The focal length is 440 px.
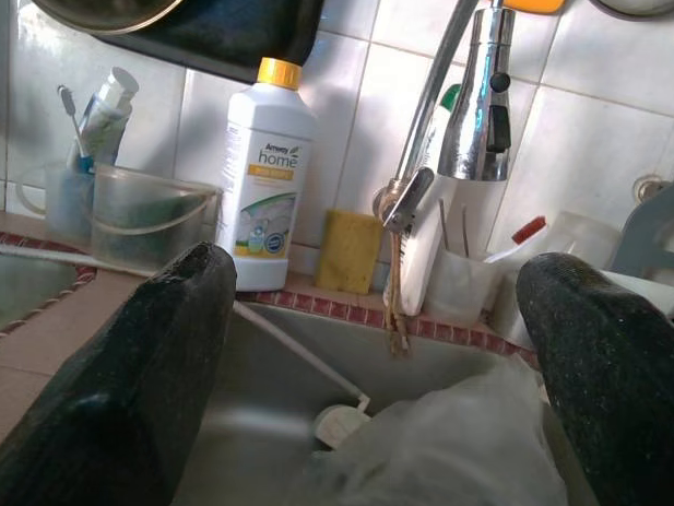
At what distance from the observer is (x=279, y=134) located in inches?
15.60

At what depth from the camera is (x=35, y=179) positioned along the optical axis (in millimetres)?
496

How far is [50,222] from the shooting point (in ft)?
1.475

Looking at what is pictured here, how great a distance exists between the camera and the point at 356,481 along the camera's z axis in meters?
0.362

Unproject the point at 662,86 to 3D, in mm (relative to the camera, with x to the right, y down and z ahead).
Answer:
(358, -183, 477)

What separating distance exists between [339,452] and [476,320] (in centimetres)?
20.7

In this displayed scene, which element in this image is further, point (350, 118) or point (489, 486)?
point (350, 118)

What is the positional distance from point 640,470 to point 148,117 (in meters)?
0.517

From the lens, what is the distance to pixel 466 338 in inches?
18.39

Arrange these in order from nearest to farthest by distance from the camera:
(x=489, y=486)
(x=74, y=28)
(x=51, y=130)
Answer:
(x=489, y=486) < (x=74, y=28) < (x=51, y=130)

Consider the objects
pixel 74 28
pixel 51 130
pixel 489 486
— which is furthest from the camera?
pixel 51 130

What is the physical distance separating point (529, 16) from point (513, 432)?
414 millimetres

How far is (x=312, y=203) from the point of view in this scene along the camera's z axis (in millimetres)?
504

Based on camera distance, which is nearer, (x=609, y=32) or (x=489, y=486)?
(x=489, y=486)

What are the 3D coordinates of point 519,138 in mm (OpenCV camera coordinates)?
(205, -129, 489)

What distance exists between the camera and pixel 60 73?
1.526 ft

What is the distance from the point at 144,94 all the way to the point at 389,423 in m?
0.422

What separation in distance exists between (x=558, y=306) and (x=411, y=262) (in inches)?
14.80

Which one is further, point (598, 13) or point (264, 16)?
point (598, 13)

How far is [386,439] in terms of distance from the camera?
391mm

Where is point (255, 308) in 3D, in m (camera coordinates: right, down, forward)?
(-0.081, 0.055, 0.439)

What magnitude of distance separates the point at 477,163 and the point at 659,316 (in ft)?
0.798

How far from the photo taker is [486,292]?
0.477 metres
